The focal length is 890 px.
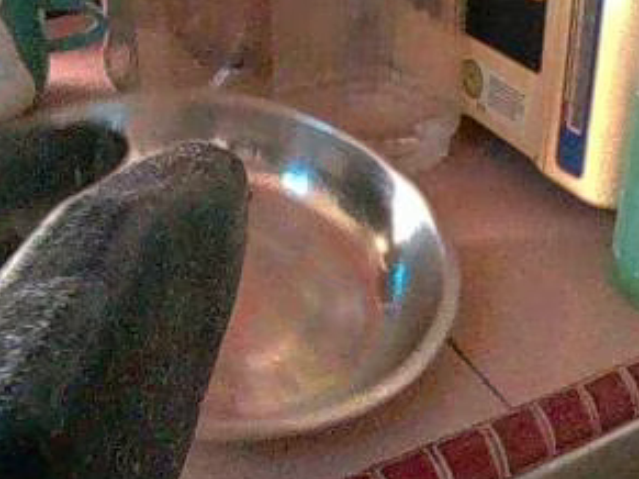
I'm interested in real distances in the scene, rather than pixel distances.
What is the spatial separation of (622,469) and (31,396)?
282mm

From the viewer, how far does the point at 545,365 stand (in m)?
0.312

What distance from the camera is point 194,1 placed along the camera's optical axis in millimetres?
423

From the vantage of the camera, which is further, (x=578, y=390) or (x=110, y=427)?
(x=578, y=390)

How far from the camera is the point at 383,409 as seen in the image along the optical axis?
0.297 meters

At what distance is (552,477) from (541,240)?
114 millimetres

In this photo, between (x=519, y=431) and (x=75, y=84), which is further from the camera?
(x=75, y=84)

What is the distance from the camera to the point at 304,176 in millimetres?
381

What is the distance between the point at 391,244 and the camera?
34.9cm

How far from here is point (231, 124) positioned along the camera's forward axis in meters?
0.389

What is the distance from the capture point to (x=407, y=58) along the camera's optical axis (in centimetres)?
40.4

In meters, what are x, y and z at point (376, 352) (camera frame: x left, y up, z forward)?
(-0.020, -0.038, 0.312)

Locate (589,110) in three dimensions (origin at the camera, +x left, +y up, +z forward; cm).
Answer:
(-10.9, 5.2, 34.5)

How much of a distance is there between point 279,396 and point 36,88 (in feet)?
0.839

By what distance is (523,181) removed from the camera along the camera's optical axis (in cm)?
41.3

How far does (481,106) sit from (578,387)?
161 mm

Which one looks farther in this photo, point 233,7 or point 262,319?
point 233,7

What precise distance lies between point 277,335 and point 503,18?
0.170m

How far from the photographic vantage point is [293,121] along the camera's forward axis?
0.382 metres

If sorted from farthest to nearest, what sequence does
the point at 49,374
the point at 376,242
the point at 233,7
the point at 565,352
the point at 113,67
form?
the point at 113,67
the point at 233,7
the point at 376,242
the point at 565,352
the point at 49,374

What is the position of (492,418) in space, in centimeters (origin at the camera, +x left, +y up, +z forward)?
(-5.7, -5.8, 29.3)

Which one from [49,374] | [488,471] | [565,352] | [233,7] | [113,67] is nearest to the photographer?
[49,374]

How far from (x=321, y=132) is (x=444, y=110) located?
0.072 metres
